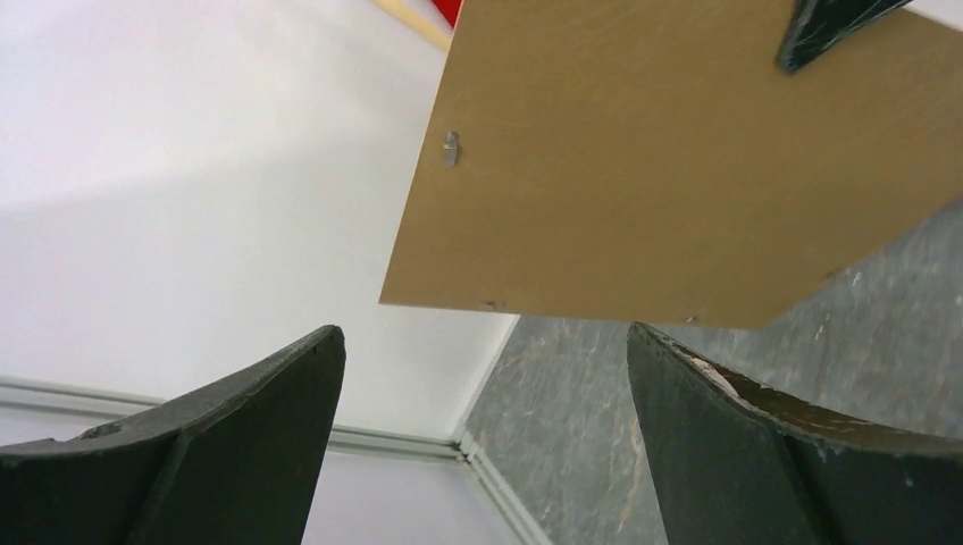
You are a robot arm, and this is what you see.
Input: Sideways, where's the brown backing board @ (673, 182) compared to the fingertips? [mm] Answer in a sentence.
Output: The left/right gap between the gripper fingers and the brown backing board @ (673, 182) measures 119 millimetres to the right.
